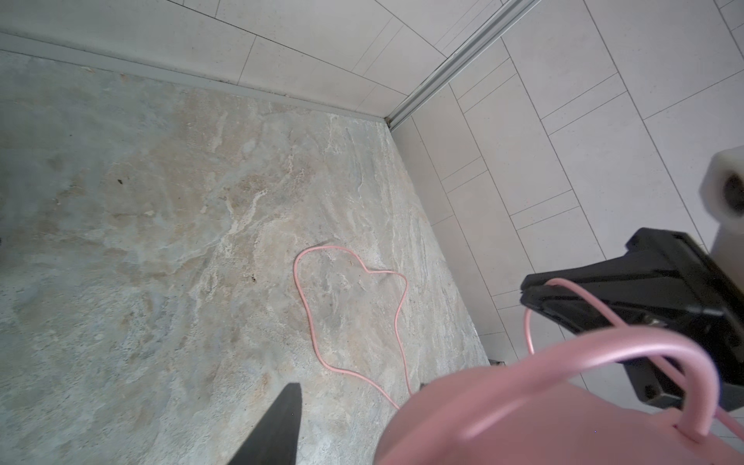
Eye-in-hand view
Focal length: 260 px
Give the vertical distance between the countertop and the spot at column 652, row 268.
~33.8 centimeters.
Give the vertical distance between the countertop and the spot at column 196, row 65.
~0.0 centimeters.
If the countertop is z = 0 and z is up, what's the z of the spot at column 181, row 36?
~3.3 centimeters.
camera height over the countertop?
~33.0 centimeters.
